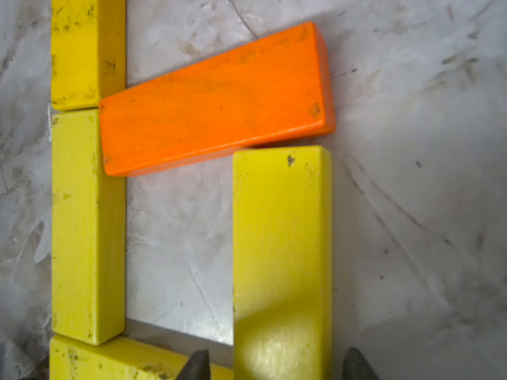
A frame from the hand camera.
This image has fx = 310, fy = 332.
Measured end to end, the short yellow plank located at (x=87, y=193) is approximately 9 cm.
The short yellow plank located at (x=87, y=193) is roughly 3 cm across.
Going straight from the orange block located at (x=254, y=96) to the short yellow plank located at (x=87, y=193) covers 8 cm.
